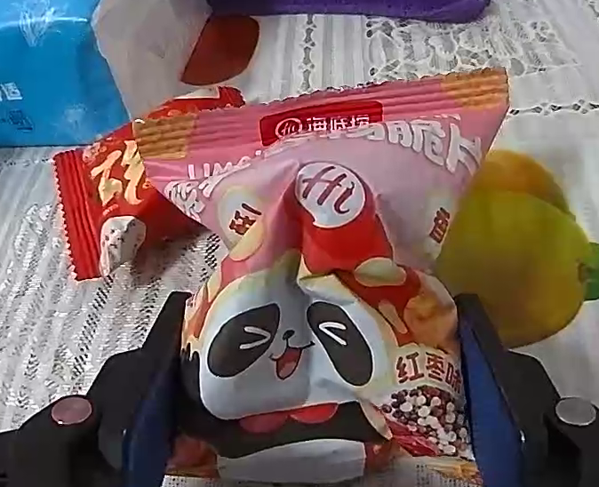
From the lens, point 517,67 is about 18 centimetres away.
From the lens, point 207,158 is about 10 centimetres away.
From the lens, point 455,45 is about 19 centimetres away.
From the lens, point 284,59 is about 20 centimetres away.
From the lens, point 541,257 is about 13 centimetres away.
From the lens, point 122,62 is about 17 centimetres away.
